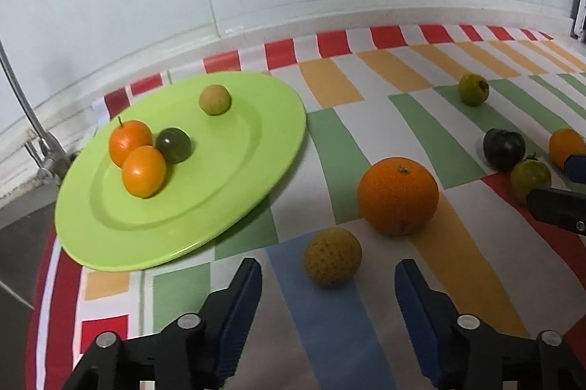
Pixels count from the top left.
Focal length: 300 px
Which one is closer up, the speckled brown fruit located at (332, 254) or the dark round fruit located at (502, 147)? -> The speckled brown fruit, it seems.
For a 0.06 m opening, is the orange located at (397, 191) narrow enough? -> Yes
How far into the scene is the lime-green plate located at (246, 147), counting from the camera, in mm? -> The lime-green plate located at (246, 147) sits about 206 mm away.
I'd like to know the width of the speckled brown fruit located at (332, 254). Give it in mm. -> Somewhere near 24 mm.
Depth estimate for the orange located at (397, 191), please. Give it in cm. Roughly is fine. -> Around 14 cm.
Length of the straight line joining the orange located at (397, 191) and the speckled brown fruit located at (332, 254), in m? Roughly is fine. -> My estimate is 0.04 m.
